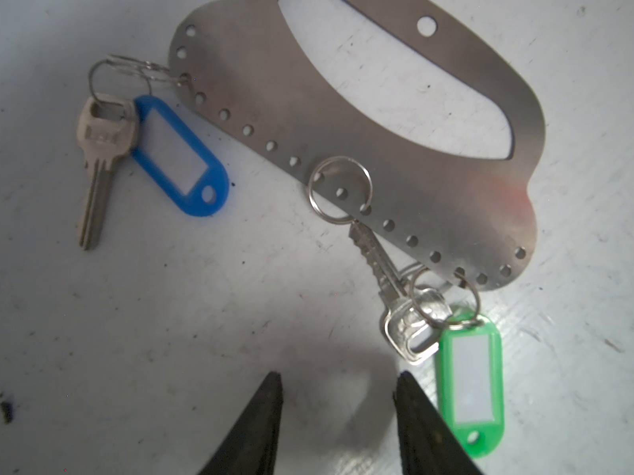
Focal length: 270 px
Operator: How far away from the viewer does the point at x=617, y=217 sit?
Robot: About 0.094 metres from the camera.
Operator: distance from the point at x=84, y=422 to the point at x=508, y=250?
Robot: Straight line: 0.166 metres.
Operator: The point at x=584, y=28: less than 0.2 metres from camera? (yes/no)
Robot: Yes.
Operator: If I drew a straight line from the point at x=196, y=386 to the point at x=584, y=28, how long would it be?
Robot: 0.197 metres
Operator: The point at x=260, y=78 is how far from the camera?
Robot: Somewhere near 0.103 metres.
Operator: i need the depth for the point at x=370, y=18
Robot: Depth: 0.101 metres.
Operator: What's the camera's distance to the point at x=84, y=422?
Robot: 0.104 metres or so.
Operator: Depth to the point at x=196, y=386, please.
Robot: Looks like 0.102 metres.
